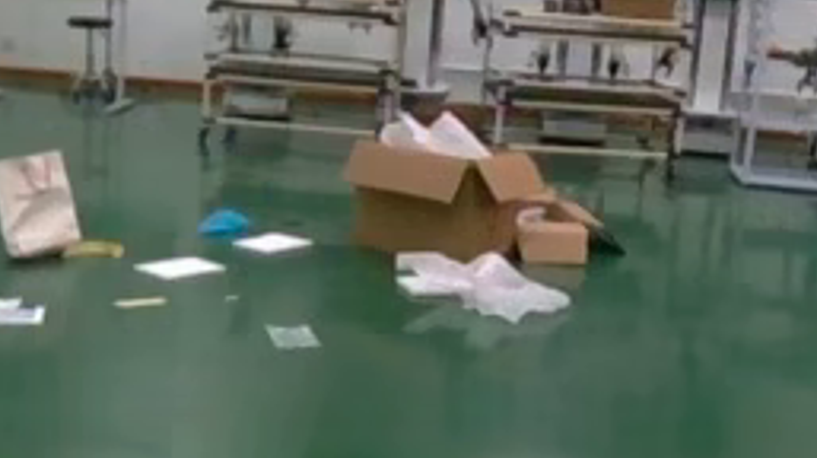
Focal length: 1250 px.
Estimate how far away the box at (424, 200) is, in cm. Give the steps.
Real size ≈ 58.6 cm
Edges: (358, 195), (517, 208)
Apparent size = √((517 - 358)² + (208 - 195)²) = 160 px
Depth = focal length × real size / apparent size = 1250 × 58.6 / 160 = 457.8 cm
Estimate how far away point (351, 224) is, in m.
5.00
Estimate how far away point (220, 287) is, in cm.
413.0
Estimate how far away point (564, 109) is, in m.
6.38
